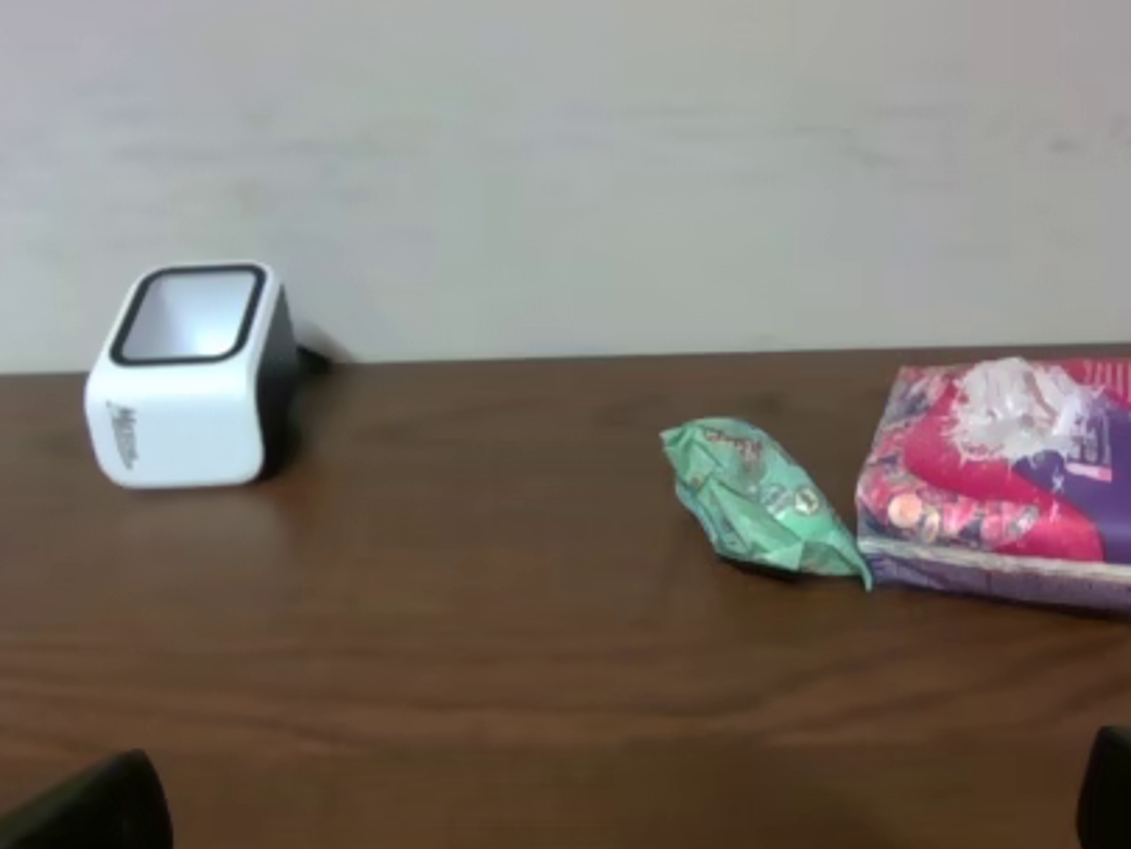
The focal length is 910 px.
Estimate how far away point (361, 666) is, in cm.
35.7
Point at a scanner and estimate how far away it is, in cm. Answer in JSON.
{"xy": [188, 378], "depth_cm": 44.9}
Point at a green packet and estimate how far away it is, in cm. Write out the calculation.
Location: (760, 498)
Endpoints: (713, 548), (809, 476)
Size in the image = sqrt((809 - 713)**2 + (548 - 476)**2) = 120 px
True size ~ 5.3 cm
Depth = focal length * true size / size in the image = 910 * 5.3 / 120 = 40.2 cm
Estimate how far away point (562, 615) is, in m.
0.380
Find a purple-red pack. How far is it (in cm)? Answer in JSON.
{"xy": [1026, 481], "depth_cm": 35.9}
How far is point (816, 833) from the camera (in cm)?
28.3
